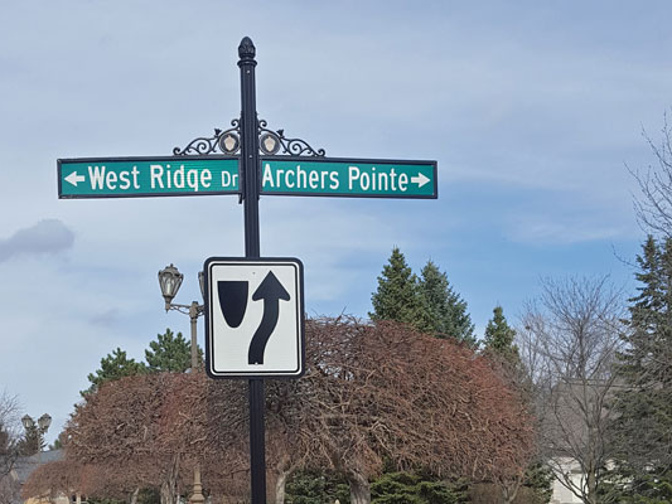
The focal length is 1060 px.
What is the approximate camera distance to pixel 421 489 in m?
37.0

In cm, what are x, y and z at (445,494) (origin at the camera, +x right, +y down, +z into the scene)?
(384, 851, 3708)

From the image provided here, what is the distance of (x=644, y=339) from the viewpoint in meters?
25.1

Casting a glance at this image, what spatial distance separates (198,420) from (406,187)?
12812mm

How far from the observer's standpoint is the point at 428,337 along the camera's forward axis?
19676 millimetres

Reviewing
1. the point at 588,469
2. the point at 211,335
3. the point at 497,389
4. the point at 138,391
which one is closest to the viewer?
the point at 211,335

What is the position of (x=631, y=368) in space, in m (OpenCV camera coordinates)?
(9.15, 3.62, 32.93)

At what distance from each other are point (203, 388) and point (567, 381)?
18.2 meters

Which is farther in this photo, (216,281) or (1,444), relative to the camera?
(1,444)

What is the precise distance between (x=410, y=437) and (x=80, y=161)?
12.8 meters

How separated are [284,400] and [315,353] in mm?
1188

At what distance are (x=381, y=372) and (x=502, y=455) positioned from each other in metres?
3.60

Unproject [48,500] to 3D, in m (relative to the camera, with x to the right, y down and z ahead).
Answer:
(-12.70, 11.01, 46.43)

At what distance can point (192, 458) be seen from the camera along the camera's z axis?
65.5 feet

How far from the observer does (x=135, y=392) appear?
86.4ft

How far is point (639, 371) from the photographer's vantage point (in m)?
31.0

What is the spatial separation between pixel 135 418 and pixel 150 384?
0.94 metres

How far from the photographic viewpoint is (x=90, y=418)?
89.6 feet

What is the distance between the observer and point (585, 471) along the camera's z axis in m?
32.0

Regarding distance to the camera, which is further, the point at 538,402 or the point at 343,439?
the point at 538,402

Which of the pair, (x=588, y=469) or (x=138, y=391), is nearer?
(x=138, y=391)

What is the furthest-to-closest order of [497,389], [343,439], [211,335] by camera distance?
[497,389] → [343,439] → [211,335]

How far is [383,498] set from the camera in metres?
35.9
